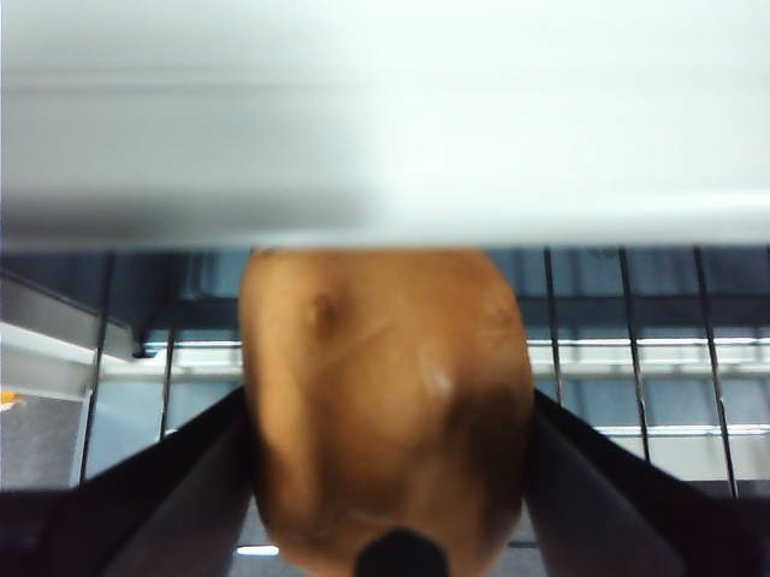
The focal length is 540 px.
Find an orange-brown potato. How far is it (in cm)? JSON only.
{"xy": [386, 363], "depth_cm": 9.2}
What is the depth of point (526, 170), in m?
0.061
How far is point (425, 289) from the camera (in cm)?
9.4
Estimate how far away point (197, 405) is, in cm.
20.1
